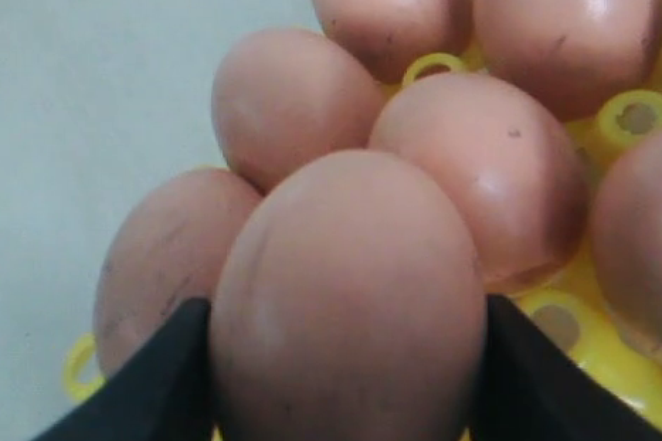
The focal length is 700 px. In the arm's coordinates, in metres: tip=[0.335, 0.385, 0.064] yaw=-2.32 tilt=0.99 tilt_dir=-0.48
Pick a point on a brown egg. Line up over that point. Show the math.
Brown egg: at (348, 339)
Where the gripper would land: (344, 345)
Gap right in the picture ~ 0.010 m
Gap up in the picture ~ -0.008 m
Picture right, in the arm's axes = (cos(yaw), sin(yaw)) = (cos(-2.32), sin(-2.32)) = (-0.681, -0.732)
Picture up, in the arm's axes = (-sin(yaw), cos(yaw)) = (0.732, -0.681)
Move = gap right * picture right + gap up * picture up = 0.010 * (-0.681, -0.732) + (-0.008) * (0.732, -0.681) = (-0.013, -0.002) m
Target = tip + move = (0.335, 0.385) + (-0.013, -0.002) = (0.322, 0.383) m
Distance to move = sqrt((-0.013)**2 + (-0.002)**2) = 0.013 m
Lined up to begin with (within 0.02 m)? 0.013 < 0.02, so yes
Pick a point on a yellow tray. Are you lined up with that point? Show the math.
Yellow tray: at (634, 114)
Where the gripper would land: (344, 345)
Gap right in the picture ~ 0.056 m
Gap up in the picture ~ 0.050 m
Picture right, in the arm's axes = (cos(yaw), sin(yaw)) = (cos(-2.32), sin(-2.32)) = (-0.681, -0.732)
Picture up, in the arm's axes = (-sin(yaw), cos(yaw)) = (0.732, -0.681)
Move = gap right * picture right + gap up * picture up = 0.056 * (-0.681, -0.732) + 0.050 * (0.732, -0.681) = (-0.002, -0.075) m
Target = tip + move = (0.335, 0.385) + (-0.002, -0.075) = (0.333, 0.310) m
Distance to move = sqrt((-0.002)**2 + (-0.075)**2) = 0.075 m
Lined up (within 0.02 m)? 0.075 >= 0.02, so no
